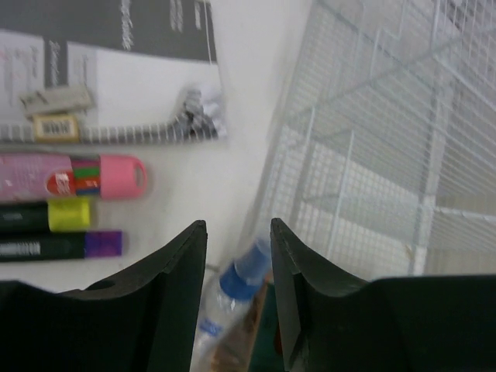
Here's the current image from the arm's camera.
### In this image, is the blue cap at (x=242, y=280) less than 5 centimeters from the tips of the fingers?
Yes.

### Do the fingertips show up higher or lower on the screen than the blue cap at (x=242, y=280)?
Higher.

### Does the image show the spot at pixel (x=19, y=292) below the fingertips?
Yes.

